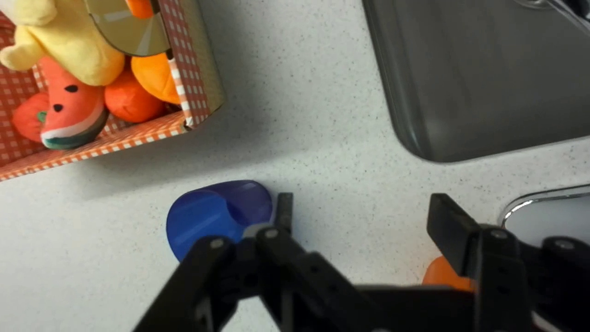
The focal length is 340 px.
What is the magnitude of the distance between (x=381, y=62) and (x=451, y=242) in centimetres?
17.8

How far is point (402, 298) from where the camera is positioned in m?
0.09

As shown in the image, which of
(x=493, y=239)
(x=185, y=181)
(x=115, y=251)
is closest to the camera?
(x=493, y=239)

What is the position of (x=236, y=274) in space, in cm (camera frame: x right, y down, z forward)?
(-2.0, 3.6, 11.3)

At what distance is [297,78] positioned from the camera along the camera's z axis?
0.30 metres

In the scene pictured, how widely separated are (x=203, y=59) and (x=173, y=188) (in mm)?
152

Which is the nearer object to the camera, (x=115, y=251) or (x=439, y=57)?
(x=439, y=57)

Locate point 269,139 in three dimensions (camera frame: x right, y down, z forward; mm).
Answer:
(-25, -26, 317)

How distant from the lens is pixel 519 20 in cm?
24.3

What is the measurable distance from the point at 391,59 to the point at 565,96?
0.415ft

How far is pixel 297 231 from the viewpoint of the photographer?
0.33 meters

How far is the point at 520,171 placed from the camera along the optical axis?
0.26m

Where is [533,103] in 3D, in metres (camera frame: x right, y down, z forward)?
(0.177, -0.047, 0.251)

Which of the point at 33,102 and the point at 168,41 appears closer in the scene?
the point at 168,41

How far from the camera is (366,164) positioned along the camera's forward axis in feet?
0.97

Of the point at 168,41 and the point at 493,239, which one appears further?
the point at 168,41

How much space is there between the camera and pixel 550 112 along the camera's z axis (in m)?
0.25

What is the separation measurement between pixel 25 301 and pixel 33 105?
12.78 inches

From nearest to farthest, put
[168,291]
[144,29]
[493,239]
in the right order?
[168,291], [493,239], [144,29]

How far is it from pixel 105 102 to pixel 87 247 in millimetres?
217

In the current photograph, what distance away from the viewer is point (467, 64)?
0.846ft

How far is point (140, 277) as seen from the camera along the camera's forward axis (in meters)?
0.41

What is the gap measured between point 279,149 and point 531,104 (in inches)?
8.02
